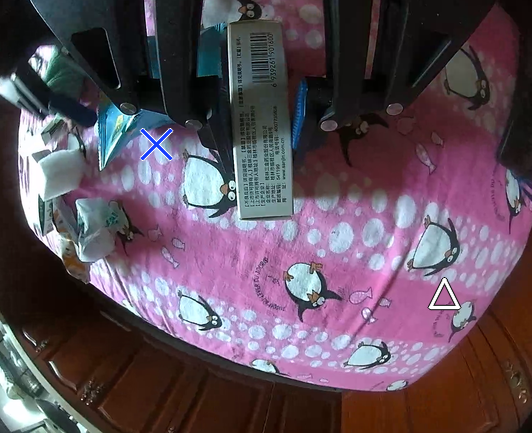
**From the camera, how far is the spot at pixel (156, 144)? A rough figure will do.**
16cm.

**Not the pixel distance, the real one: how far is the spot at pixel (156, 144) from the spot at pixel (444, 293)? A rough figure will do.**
29cm.

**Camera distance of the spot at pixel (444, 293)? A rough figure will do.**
15cm.

